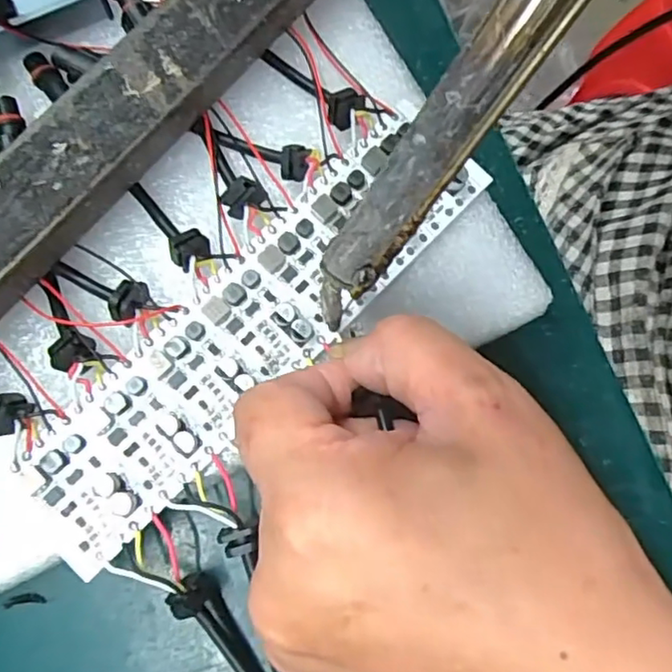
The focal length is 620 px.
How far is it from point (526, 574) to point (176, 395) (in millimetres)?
111

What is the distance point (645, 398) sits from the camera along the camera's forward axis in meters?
0.22

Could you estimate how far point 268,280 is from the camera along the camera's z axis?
19.5 cm

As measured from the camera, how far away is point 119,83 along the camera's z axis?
190mm

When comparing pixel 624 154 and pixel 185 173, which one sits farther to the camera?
pixel 624 154

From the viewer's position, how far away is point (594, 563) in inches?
5.03

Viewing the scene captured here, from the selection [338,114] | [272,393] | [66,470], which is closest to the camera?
[272,393]

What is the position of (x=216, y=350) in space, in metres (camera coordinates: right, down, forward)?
(-0.037, 0.004, 0.190)

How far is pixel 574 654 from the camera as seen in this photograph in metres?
0.12

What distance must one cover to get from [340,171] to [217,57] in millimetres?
52

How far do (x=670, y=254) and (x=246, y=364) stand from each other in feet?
0.55

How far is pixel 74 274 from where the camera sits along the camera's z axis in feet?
0.63

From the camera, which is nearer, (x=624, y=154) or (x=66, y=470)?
(x=66, y=470)

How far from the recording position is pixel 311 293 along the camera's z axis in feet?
0.64

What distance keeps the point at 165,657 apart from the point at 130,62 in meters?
0.18

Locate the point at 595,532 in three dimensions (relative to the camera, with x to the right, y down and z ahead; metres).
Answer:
(0.055, 0.042, 0.132)

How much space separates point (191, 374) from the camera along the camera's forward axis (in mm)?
188

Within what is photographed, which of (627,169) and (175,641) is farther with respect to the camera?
(627,169)

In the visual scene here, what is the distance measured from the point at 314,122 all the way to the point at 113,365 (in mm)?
105

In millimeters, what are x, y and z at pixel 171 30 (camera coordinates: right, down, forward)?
(-51, -95, 194)

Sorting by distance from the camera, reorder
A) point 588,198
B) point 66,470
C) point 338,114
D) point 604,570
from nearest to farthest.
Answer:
1. point 604,570
2. point 66,470
3. point 338,114
4. point 588,198

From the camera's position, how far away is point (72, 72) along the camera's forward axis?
20.9cm
